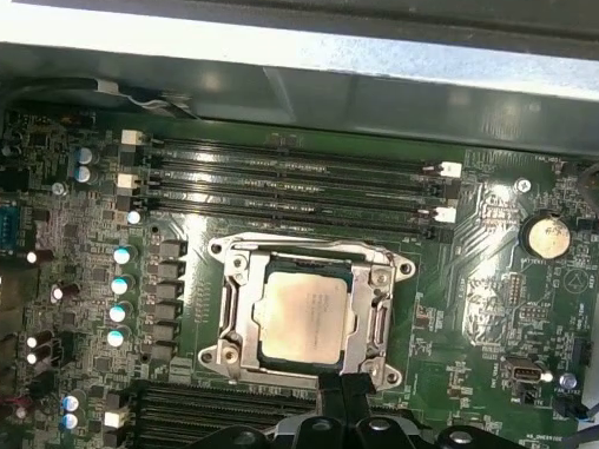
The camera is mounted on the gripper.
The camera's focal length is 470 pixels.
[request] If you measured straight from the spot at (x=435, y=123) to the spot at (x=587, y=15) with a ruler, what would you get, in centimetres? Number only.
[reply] 10.6
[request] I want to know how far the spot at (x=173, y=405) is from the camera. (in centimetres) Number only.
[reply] 24.3
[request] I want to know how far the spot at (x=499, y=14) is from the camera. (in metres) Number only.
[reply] 0.077
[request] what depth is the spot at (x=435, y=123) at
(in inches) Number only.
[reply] 7.2
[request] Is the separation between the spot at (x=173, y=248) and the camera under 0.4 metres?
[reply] Yes
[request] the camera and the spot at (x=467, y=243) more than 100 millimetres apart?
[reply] Yes
